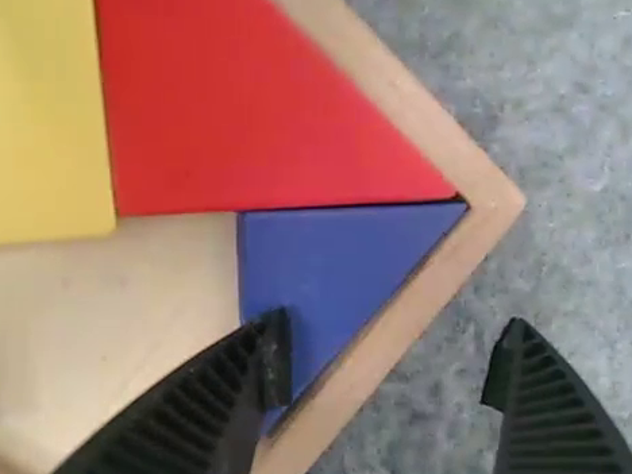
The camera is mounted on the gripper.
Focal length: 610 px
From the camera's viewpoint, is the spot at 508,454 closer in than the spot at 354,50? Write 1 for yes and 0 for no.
1
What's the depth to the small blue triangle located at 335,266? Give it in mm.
Approx. 124 millimetres
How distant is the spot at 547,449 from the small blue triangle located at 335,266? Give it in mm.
Approx. 52 millimetres
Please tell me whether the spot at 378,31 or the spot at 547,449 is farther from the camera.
The spot at 378,31
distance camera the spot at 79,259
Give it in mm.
Approx. 119 millimetres
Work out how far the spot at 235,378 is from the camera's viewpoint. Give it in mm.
Approx. 106 millimetres
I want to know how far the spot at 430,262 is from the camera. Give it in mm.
Approx. 129 millimetres
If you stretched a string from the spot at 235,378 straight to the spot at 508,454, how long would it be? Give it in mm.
Approx. 46 millimetres
